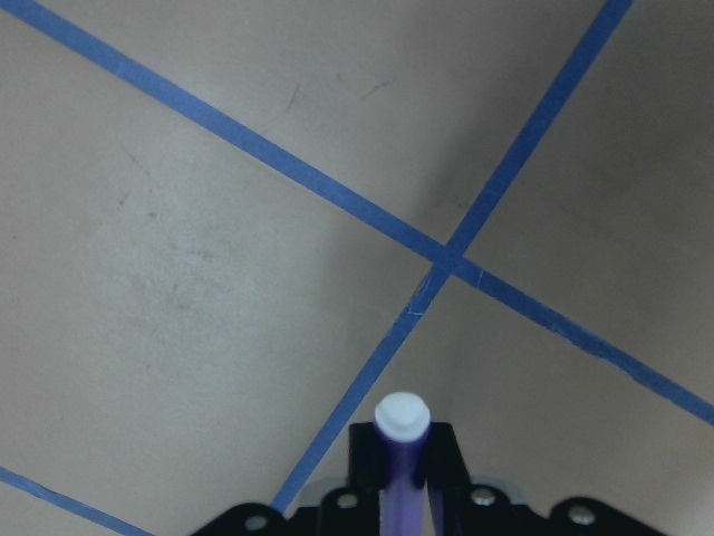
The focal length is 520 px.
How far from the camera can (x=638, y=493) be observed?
0.298 m

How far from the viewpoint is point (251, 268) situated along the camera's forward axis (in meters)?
0.255

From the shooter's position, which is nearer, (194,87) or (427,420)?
(427,420)

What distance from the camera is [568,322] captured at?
0.263 meters

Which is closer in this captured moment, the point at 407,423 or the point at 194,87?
the point at 407,423

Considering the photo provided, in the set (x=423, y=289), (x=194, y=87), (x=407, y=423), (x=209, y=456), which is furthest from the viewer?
(x=209, y=456)

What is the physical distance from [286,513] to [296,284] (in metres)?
0.143

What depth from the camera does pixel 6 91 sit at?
22.9 cm

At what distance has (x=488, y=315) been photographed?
0.263 metres

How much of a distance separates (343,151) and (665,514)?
28.0cm

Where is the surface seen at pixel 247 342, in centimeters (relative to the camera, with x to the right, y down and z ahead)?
(-5.9, 3.7, 26.9)

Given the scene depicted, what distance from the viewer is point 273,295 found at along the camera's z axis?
26.0cm

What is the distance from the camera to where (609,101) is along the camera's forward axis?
22.9 centimetres

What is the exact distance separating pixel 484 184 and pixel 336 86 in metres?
0.081

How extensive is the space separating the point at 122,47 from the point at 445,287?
0.183m

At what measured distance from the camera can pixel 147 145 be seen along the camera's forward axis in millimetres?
236

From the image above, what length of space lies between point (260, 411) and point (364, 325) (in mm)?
76

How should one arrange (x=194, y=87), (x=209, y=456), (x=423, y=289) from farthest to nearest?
(x=209, y=456) → (x=423, y=289) → (x=194, y=87)

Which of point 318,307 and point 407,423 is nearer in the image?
point 407,423

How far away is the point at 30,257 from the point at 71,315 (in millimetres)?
34

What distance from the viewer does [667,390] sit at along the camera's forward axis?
275mm

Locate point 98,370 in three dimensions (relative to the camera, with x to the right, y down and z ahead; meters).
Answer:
(-0.139, 0.053, 0.274)

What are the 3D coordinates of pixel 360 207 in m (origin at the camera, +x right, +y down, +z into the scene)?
(0.000, -0.030, 0.245)
